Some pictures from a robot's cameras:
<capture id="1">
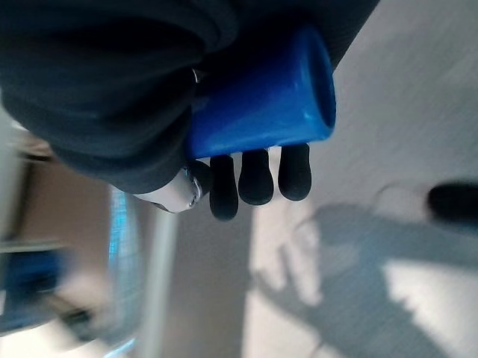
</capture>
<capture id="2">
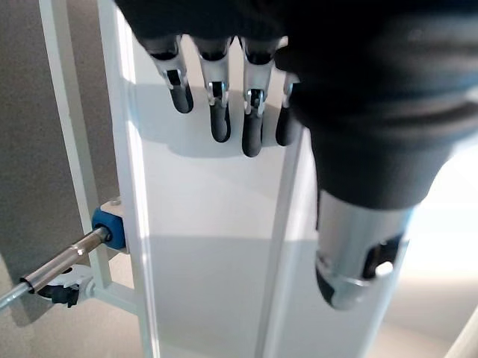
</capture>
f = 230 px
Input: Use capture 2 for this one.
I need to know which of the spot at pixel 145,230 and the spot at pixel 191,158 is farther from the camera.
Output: The spot at pixel 145,230
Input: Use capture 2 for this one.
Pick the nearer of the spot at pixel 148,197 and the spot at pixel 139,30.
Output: The spot at pixel 139,30
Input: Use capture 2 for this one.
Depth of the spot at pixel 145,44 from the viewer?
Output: About 0.094 metres
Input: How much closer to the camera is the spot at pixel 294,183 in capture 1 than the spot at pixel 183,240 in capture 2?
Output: 0.076 metres
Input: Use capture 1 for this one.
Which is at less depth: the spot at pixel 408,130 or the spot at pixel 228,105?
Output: The spot at pixel 228,105
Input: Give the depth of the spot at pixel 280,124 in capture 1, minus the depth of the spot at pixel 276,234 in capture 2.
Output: -0.092 metres
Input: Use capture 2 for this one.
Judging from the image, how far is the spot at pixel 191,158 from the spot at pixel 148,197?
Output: About 0.057 metres
